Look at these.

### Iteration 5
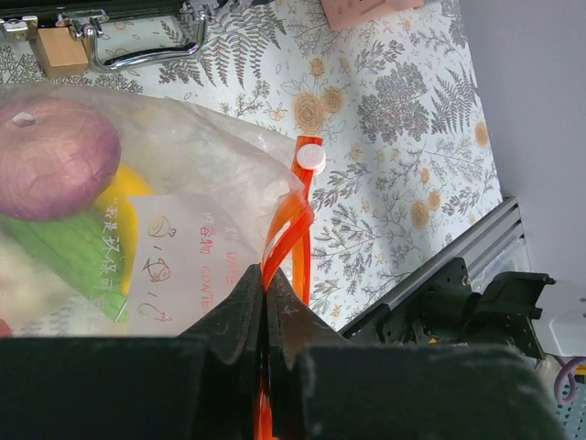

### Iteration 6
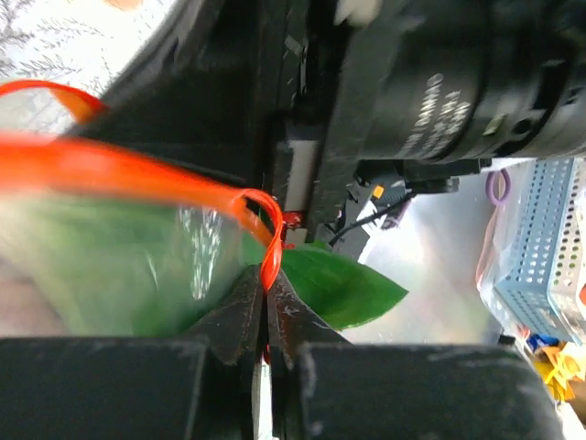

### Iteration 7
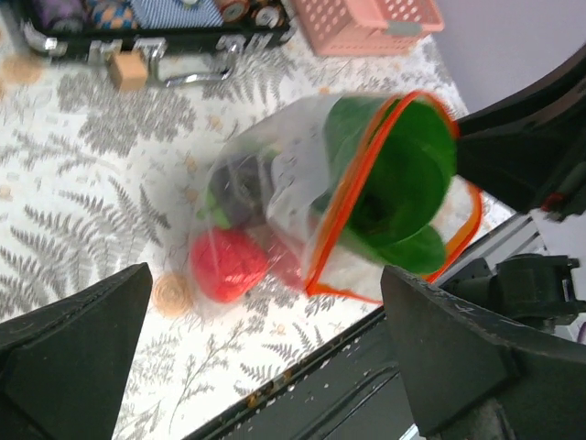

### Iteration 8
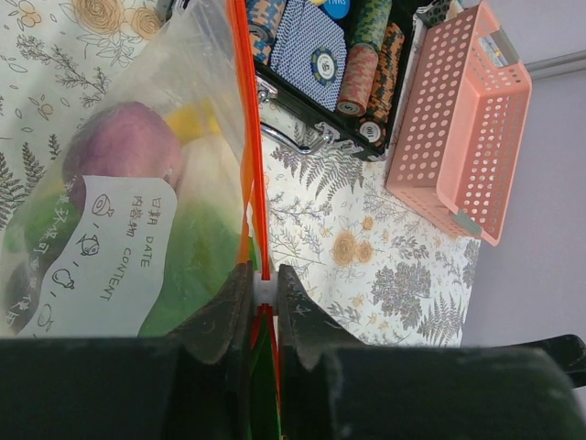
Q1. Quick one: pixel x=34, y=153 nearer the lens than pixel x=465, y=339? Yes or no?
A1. Yes.

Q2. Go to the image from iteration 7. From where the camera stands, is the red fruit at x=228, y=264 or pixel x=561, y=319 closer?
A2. red fruit at x=228, y=264

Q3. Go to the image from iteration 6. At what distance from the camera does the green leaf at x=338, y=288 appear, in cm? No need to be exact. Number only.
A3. 16

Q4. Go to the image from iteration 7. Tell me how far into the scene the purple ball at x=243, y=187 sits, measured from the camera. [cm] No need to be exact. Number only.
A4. 30

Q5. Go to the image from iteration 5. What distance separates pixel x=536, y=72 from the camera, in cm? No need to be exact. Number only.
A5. 62

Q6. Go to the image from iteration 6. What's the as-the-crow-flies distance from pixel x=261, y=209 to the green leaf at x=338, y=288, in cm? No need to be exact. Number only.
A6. 5

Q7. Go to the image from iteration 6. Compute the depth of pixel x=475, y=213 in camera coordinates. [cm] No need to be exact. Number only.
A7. 67

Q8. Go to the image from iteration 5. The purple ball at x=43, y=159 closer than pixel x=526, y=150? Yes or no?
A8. Yes.

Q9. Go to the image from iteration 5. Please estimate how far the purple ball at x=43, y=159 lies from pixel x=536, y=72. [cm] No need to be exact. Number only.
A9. 68

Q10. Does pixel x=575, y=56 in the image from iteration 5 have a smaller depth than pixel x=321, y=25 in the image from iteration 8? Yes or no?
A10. No.

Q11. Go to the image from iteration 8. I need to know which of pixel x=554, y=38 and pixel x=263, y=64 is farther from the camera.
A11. pixel x=554, y=38

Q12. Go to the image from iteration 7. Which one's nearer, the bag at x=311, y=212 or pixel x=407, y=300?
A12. pixel x=407, y=300

